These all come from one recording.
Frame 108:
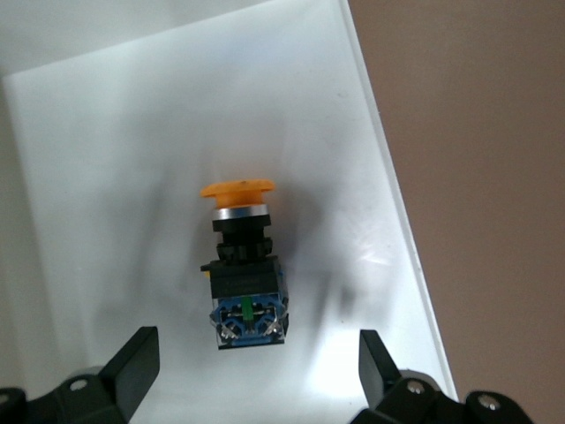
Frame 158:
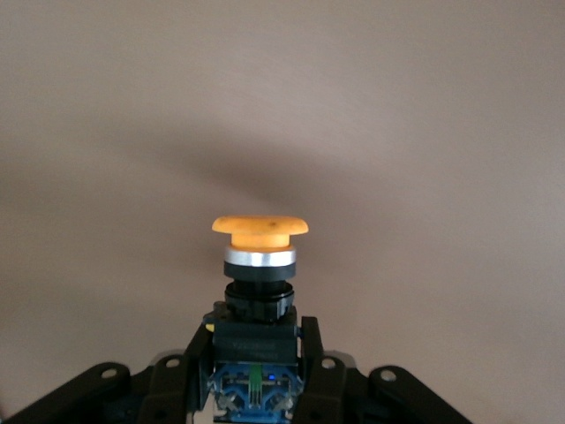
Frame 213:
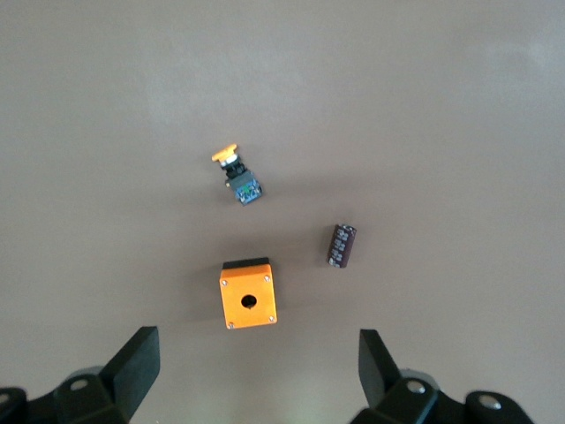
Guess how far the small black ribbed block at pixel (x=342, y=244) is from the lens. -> about 51.2 centimetres
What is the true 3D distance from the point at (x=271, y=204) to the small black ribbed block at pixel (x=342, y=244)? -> about 12.1 centimetres
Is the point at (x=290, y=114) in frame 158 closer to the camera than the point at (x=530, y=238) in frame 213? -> yes
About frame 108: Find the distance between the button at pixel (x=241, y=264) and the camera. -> about 16.5 centimetres
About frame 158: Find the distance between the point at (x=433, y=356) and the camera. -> about 37.7 centimetres
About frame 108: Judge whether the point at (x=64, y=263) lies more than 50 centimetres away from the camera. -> no
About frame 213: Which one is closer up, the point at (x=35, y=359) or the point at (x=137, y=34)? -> the point at (x=137, y=34)
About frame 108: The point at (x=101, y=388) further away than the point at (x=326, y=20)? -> no
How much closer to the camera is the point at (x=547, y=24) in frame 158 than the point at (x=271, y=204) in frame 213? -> 21.2 centimetres
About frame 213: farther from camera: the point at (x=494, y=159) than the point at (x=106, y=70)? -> yes
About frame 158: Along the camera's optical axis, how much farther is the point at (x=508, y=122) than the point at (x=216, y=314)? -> about 18.0 centimetres
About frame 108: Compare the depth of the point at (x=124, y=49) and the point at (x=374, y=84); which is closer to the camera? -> the point at (x=124, y=49)
